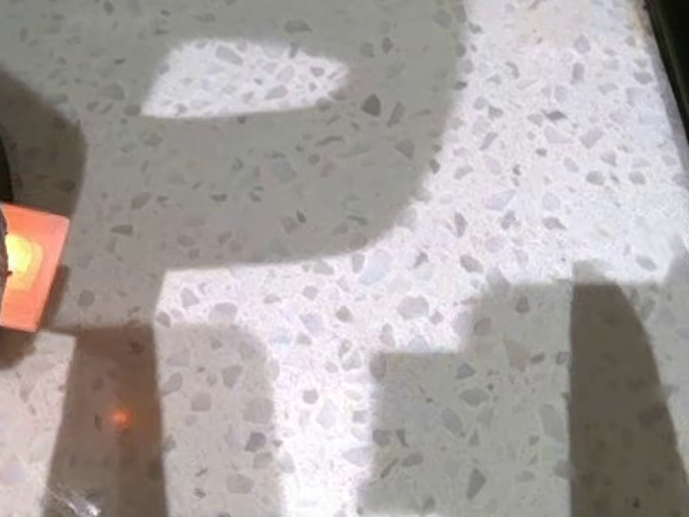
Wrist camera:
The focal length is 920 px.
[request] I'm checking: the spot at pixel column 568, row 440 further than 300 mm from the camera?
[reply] No
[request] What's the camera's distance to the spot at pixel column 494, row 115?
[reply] Around 170 mm
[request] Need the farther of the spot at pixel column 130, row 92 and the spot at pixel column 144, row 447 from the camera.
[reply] The spot at pixel column 130, row 92
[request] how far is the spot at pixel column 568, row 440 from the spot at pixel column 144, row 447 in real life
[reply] Around 66 mm
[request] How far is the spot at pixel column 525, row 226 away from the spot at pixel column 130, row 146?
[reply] Around 73 mm
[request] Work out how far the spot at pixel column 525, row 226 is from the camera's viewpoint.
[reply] Around 160 mm
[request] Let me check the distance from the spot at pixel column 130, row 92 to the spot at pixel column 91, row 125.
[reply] Around 10 mm
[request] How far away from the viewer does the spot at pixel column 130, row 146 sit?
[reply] Around 169 mm
